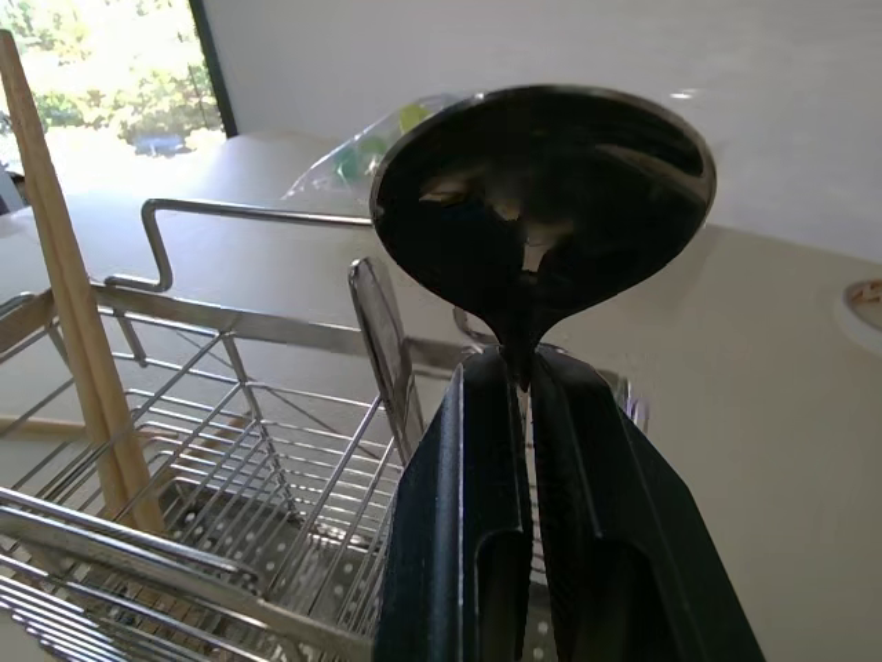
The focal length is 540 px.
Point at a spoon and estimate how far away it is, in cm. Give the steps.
Position in the image: (528, 203)
Opposite edges: (431, 291), (647, 101)
Size in the image = sqrt((647 - 431)**2 + (291 - 101)**2) = 288 px
True size ~ 4.5 cm
Distance = focal length * true size / size in the image = 540 * 4.5 / 288 = 8.4 cm
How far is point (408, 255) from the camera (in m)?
0.092
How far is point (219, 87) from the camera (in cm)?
106.3
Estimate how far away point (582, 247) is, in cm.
9.0
